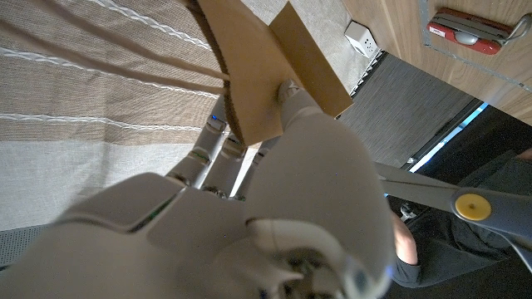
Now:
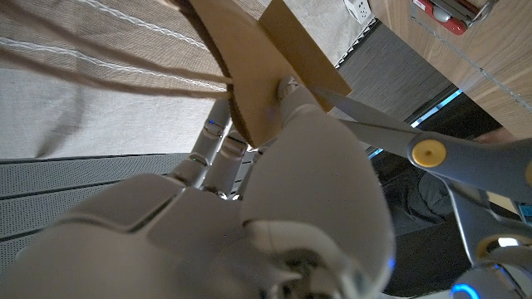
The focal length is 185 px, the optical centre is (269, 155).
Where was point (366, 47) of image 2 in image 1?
[373, 77]
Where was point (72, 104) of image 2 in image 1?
[98, 166]
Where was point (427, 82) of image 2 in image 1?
[444, 102]
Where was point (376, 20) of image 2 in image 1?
[383, 52]
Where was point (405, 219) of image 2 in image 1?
[455, 256]
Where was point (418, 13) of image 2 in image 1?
[433, 40]
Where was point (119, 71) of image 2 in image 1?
[142, 130]
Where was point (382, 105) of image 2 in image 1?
[400, 130]
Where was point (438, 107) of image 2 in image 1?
[461, 126]
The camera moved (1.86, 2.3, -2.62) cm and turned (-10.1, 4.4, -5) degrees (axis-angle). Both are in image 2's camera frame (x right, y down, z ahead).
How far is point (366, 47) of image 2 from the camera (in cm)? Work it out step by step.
Match in image 1: (373, 77)
Lens distortion: small, but non-square pixels can throw off triangulation
Depth ≈ 188.6 cm
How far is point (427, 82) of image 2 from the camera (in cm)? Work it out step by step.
Match in image 1: (444, 102)
Lens distortion: small, but non-square pixels can throw off triangulation
Depth ≈ 167.3 cm
